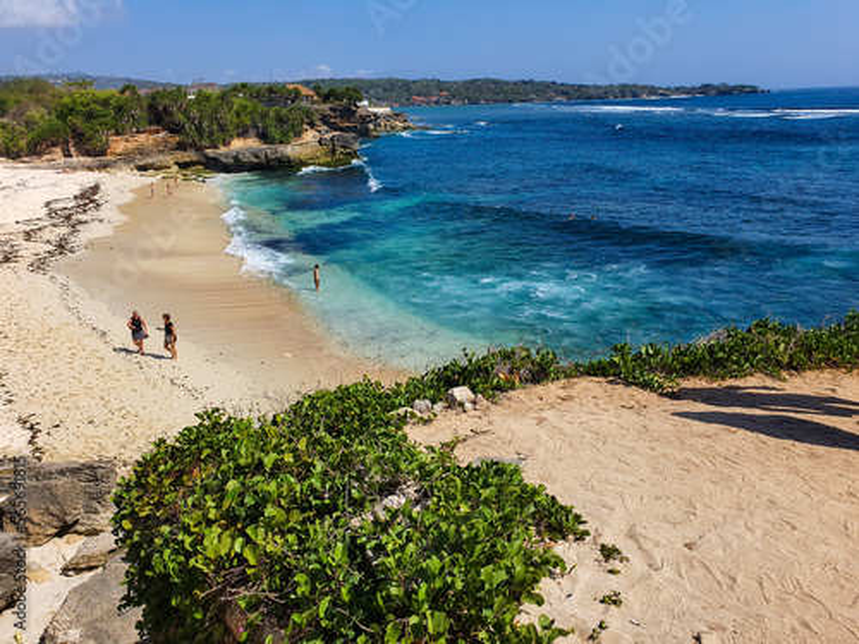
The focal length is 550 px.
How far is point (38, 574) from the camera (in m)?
7.117
